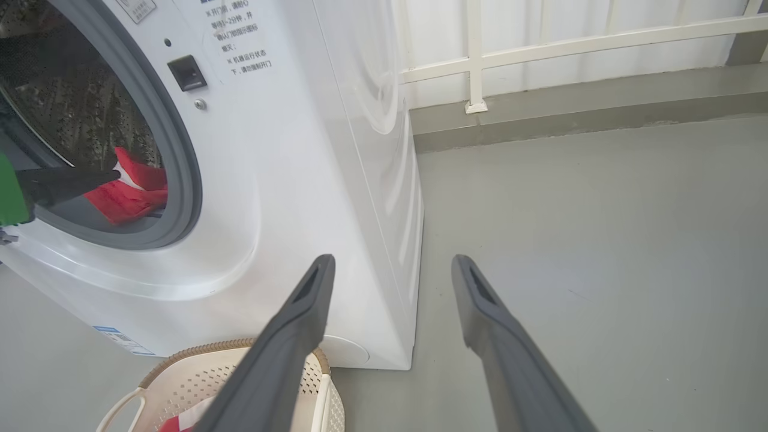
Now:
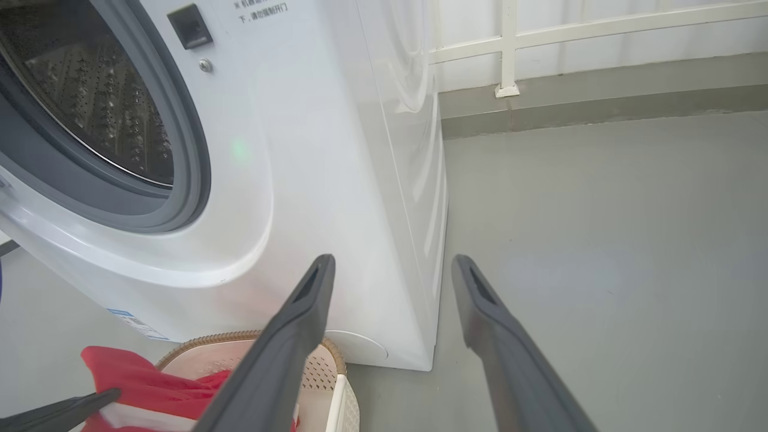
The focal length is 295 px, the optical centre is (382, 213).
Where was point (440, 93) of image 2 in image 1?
[413, 111]
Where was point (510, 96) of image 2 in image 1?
[479, 112]
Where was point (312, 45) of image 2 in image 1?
[293, 93]
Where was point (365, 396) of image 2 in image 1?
[349, 398]
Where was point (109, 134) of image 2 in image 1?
[95, 156]
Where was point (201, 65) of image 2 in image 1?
[196, 103]
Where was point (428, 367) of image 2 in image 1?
[407, 367]
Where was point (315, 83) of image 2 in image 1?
[295, 121]
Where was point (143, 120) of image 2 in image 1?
[127, 141]
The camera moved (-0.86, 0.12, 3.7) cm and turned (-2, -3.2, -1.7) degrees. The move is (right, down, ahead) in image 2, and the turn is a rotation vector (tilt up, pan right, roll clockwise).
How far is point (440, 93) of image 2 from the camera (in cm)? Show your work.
In image 1: (413, 111)
Lens distortion: small
Without the rotation = (413, 111) rotated by (2, 3.2, 1.7) degrees = (434, 100)
Disparity in y = 100 - 93 = 7 px, too small to triangulate
Estimated depth ~ 95.6 cm
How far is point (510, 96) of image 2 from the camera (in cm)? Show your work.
In image 1: (479, 112)
Lens distortion: small
Without the rotation = (479, 112) rotated by (2, 3.2, 1.7) degrees = (502, 101)
Disparity in x = 502 - 510 = -8 px, too small to triangulate
Estimated depth ~ 85.8 cm
